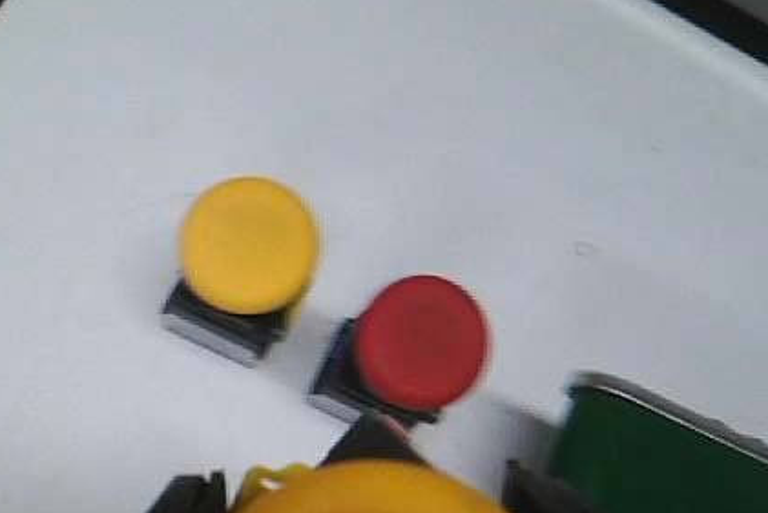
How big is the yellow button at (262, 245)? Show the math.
Actual size ≈ 3.6 cm
Edge pixels: (181, 245), (318, 245)
Size in the image = 318 - 181 = 137 px
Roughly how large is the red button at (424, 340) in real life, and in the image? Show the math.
Actual size ≈ 3.8 cm
Edge pixels: (374, 391), (468, 296)
Size in the image = sqrt((468 - 374)^2 + (391 - 296)^2) = 134 px
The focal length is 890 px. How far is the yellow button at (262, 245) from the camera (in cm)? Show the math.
Depth = focal length * actual size / size in the image = 890 * 3.6 / 137 = 23.4 cm
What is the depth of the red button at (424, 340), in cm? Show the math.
Depth = focal length * actual size / size in the image = 890 * 3.8 / 134 = 25.2 cm
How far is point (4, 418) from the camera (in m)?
0.284
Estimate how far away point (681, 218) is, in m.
0.356
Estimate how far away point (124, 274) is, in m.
0.303
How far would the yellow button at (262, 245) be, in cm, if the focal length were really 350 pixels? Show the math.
Depth = focal length * actual size / size in the image = 350 * 3.6 / 137 = 9.2 cm
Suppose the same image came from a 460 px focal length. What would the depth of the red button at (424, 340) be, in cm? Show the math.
Depth = focal length * actual size / size in the image = 460 * 3.8 / 134 = 13.0 cm
